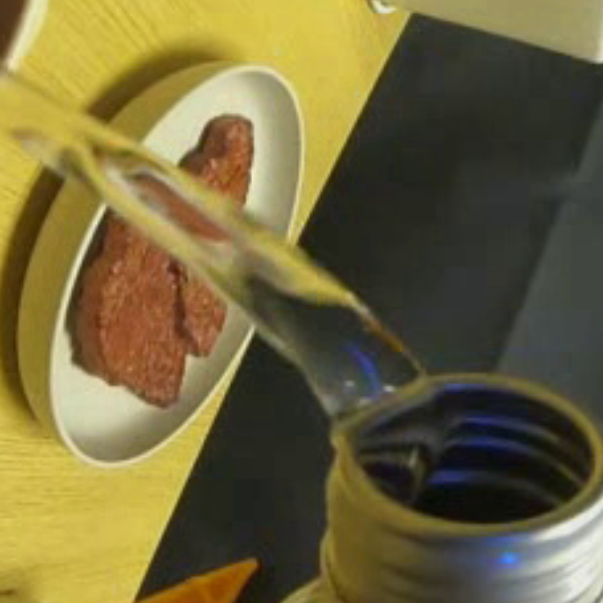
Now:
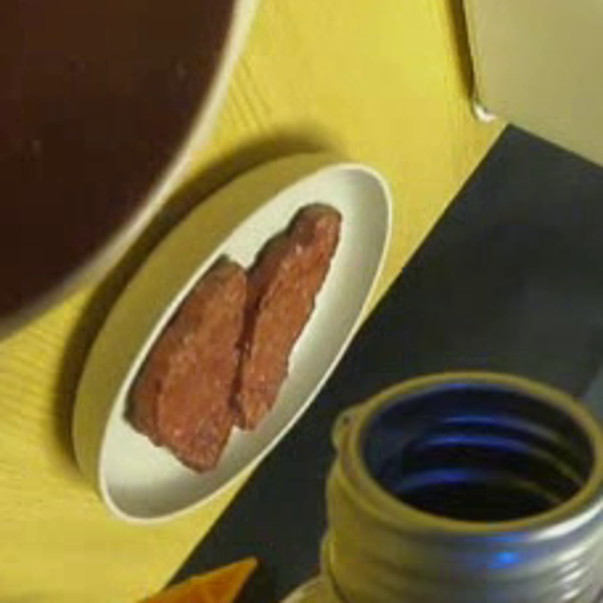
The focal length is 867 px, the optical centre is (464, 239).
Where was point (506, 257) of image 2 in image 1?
[433, 148]
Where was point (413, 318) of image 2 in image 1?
[349, 220]
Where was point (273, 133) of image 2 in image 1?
[164, 49]
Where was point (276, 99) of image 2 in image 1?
[159, 13]
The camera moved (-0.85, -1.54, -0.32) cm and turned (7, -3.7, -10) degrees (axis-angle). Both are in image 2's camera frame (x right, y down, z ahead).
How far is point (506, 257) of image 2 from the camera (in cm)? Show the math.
Match in image 1: (433, 148)
Lens distortion: too large to triangulate
Depth ≈ 72.2 cm
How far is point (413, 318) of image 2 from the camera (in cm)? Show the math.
Match in image 1: (349, 220)
Lens distortion: too large to triangulate
Depth ≈ 70.3 cm
